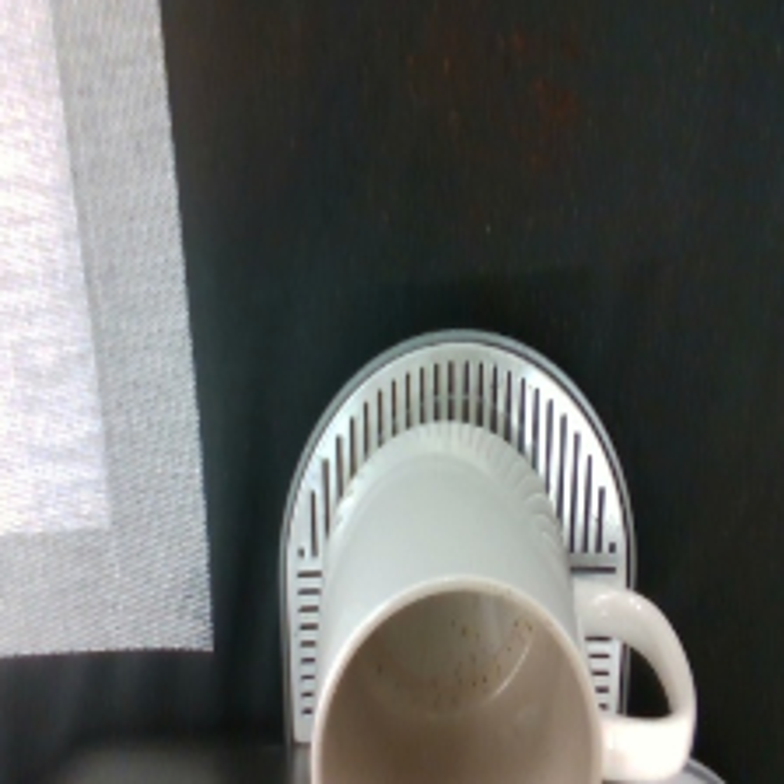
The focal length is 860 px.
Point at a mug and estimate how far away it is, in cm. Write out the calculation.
Location: (456, 621)
Opposite edges: (323, 603), (649, 603)
Size in pixels = 649 - 323 = 326 px
True size ≈ 12.7 cm
Depth = focal length · true size / size in pixels = 860 · 12.7 / 326 = 33.5 cm
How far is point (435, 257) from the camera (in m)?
0.355
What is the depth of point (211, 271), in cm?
35.6
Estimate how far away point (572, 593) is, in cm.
31.5
